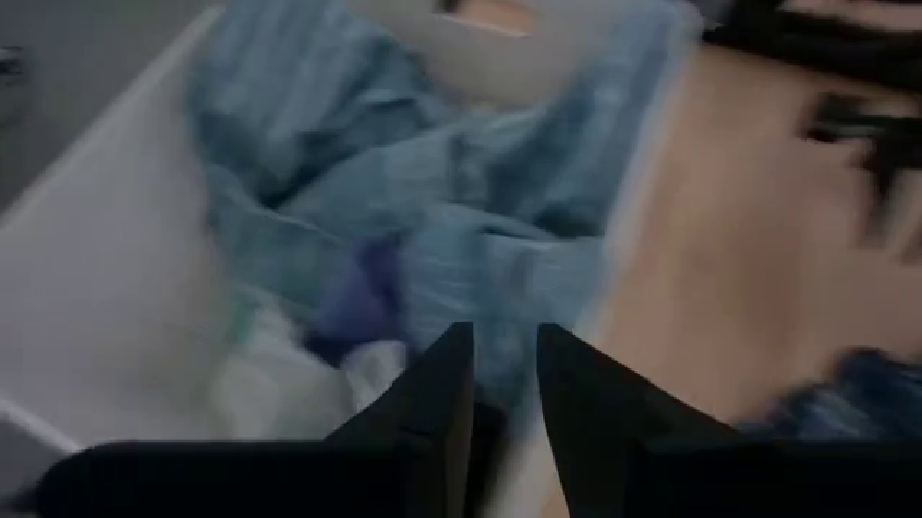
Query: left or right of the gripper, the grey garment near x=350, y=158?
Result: Left
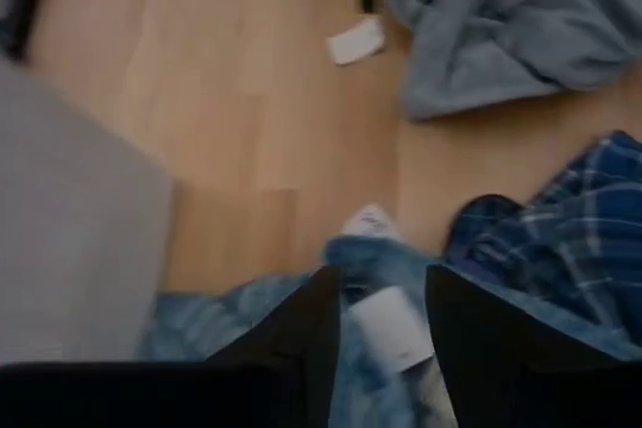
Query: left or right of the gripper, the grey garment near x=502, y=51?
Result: Right
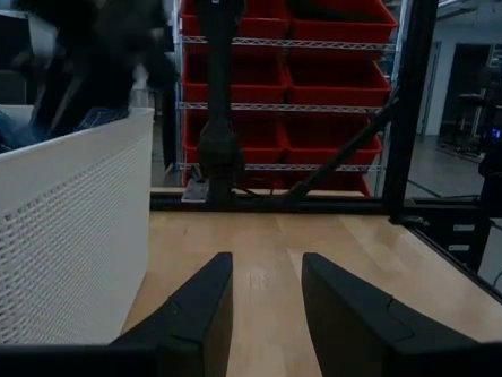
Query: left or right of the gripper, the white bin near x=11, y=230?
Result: Left
